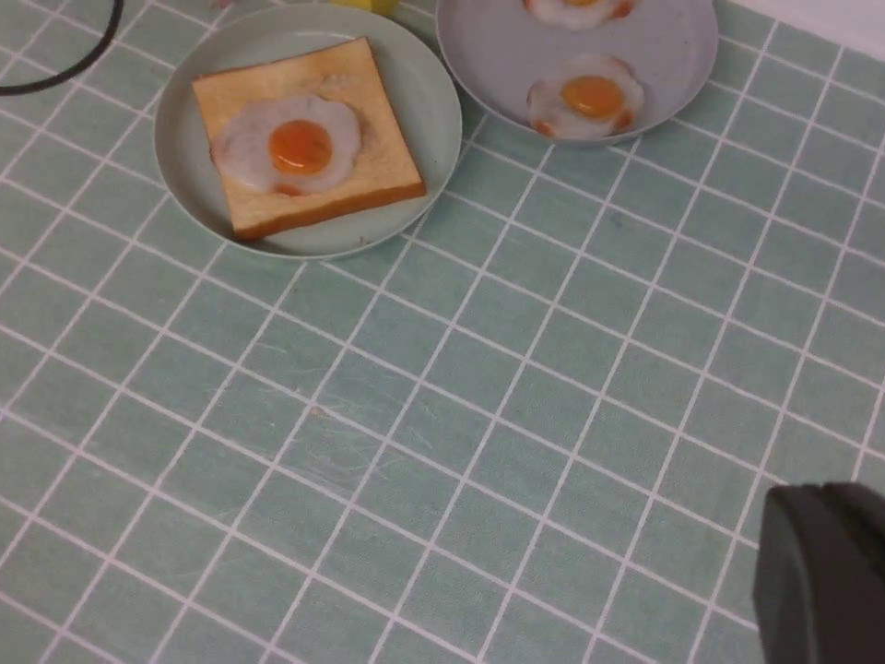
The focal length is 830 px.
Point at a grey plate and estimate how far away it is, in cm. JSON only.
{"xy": [277, 33], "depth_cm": 57.2}
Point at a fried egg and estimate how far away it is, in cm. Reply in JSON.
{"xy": [285, 148], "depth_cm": 50.7}
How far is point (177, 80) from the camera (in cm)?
53.7
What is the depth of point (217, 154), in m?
0.506
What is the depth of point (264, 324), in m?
0.496
